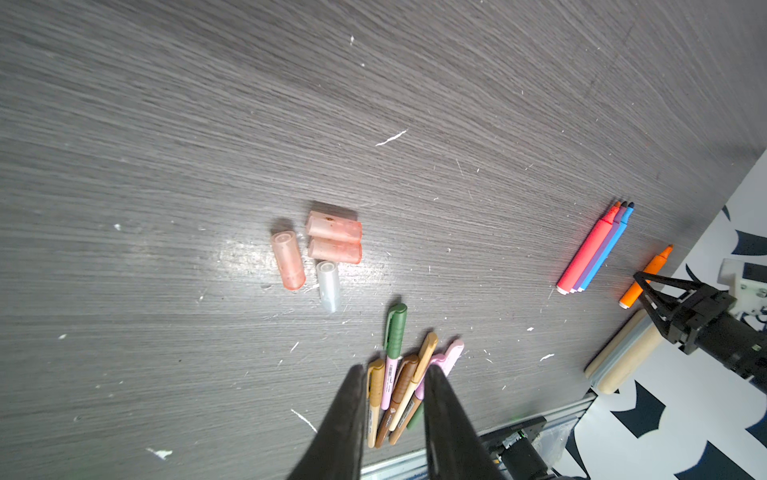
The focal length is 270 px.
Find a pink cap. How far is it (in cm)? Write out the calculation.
Location: (286, 251)
Endpoints: (281, 232), (296, 289)
Size in the image = √((296 - 281)² + (289 - 232)²) = 59 px
Actual size ≈ 3.8 cm
Depth = focal length × actual size / size in the image = 270 × 3.8 / 59 = 17.4 cm
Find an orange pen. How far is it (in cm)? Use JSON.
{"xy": [653, 267], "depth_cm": 46.1}
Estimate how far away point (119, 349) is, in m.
0.168
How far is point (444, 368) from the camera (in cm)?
31.1
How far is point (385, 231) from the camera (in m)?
0.212
